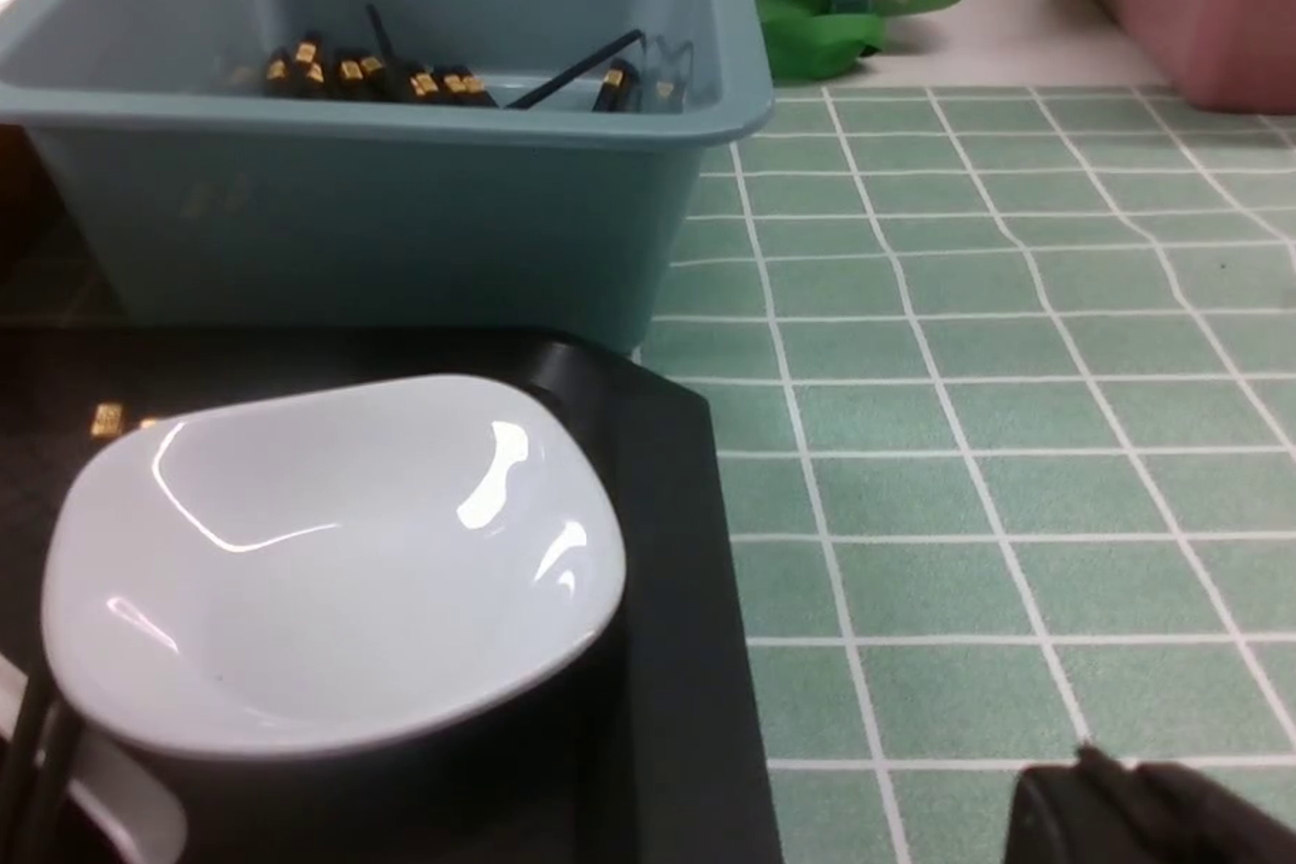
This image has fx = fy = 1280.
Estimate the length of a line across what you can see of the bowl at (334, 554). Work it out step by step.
Actual span ≈ 12.8 cm
Edge pixels: (43, 619), (618, 523)
Apparent span = sqrt((618 - 43)^2 + (619 - 523)^2) = 583 px
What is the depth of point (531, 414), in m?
0.34
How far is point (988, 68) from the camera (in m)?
0.64
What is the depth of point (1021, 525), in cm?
36.4
